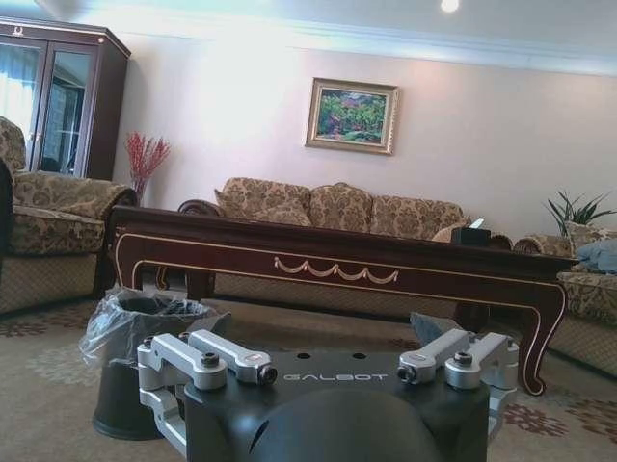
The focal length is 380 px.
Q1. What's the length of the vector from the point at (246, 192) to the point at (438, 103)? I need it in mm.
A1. 1944

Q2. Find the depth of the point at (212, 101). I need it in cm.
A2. 356.7

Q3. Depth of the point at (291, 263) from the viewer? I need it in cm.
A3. 139.5

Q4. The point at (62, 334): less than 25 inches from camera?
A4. No.

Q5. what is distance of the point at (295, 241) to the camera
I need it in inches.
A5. 54.8

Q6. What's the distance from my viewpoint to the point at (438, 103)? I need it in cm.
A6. 347.4

